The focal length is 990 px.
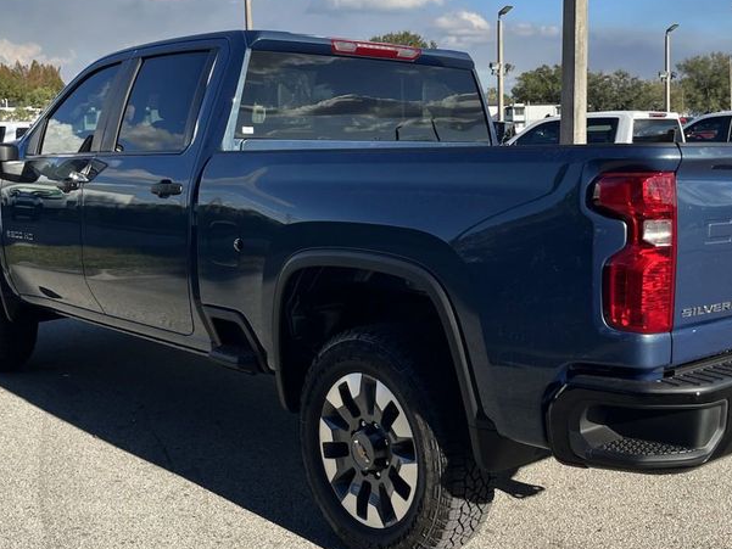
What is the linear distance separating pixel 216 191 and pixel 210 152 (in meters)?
0.25

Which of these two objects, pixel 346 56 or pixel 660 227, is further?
pixel 346 56

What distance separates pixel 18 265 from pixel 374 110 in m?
2.44

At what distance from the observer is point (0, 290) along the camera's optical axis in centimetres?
639

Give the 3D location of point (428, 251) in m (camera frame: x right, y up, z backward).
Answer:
(0.21, 0.08, -3.29)

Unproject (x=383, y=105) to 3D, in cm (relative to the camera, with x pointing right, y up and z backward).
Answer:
(9, 89, -516)

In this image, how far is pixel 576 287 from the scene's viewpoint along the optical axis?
2.87 metres

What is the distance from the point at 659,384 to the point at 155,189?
2710 millimetres

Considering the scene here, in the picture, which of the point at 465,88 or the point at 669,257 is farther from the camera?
the point at 465,88

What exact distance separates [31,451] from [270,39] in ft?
7.94

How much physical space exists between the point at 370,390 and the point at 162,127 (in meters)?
2.00

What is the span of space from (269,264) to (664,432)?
69.4 inches

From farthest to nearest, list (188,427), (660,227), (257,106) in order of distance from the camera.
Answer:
1. (188,427)
2. (257,106)
3. (660,227)

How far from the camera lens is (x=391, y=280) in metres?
3.69

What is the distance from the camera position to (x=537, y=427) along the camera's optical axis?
305 cm

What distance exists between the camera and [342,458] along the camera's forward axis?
380 cm

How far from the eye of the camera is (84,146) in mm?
5512

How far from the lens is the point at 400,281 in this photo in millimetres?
3646

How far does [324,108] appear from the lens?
491 centimetres

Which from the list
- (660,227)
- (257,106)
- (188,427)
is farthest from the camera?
(188,427)

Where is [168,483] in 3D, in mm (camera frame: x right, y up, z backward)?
(-907, -965, -4665)

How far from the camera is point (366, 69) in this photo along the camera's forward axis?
507cm

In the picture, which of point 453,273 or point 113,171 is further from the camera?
point 113,171
